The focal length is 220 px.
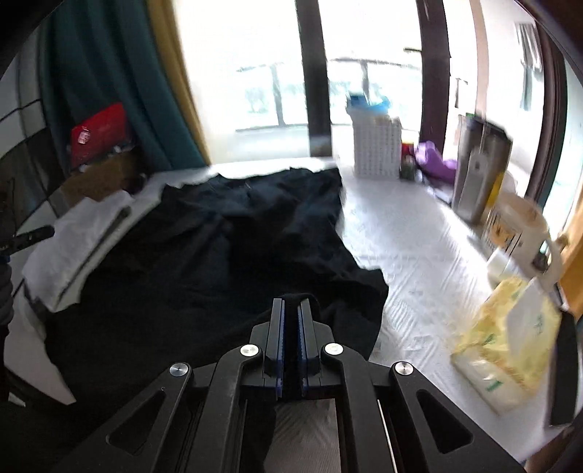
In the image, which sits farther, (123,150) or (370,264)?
(123,150)

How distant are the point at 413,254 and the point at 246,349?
251 mm

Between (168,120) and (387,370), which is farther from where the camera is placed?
(168,120)

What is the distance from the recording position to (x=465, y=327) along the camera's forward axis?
0.548 ft

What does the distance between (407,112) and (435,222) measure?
0.369 meters

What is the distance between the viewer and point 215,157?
1.934 feet

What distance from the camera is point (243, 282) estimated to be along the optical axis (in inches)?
9.79

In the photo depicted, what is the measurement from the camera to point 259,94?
1.625 feet

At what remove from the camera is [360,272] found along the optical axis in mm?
195

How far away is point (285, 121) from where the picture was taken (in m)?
0.551

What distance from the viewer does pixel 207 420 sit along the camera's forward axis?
0.135ft

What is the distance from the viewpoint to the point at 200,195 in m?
0.416

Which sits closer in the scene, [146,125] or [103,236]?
[103,236]

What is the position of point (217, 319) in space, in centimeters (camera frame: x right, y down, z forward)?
(-7.2, 7.4, 21.4)

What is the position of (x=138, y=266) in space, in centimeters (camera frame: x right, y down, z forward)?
(-22.0, 3.0, 27.7)

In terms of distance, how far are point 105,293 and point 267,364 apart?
31.0 cm

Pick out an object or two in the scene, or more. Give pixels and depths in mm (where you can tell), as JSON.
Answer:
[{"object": "yellow packet", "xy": [510, 342]}, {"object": "white basket", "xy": [377, 149], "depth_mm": 375}, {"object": "metal container", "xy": [481, 171]}, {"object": "jug", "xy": [524, 226]}]

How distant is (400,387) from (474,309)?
21.6 cm
